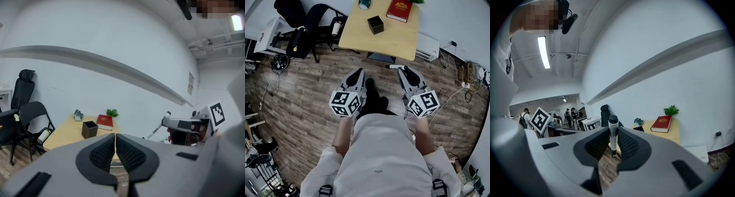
Query: Could you work out the distance between the small green plant located at 112,112 and the spot at 78,137?
[A] 28 cm
[B] 57 cm
Result: B
Query: What is the distance between the camera and the small green plant located at 112,112?
[A] 94 cm
[B] 45 cm
[C] 22 cm
Result: A
Query: So how far away from us is the spot at 107,115 in this picture?
[A] 42 cm
[B] 92 cm
Result: B
Query: Need depth of the spot at 78,137 from the camera.
[A] 22 cm
[B] 6 cm
[C] 42 cm
[D] 12 cm
Result: C
Query: Is the spot at 149,83 more remote from the camera than the spot at 75,55?
[A] No
[B] Yes
Result: B
Query: The spot at 119,111 vs the spot at 154,122, which is nearer the lens?
[A] the spot at 119,111
[B] the spot at 154,122
Result: A
Query: Depth of the spot at 141,85 from the viewer?
[A] 106 cm
[B] 36 cm
[C] 61 cm
Result: A
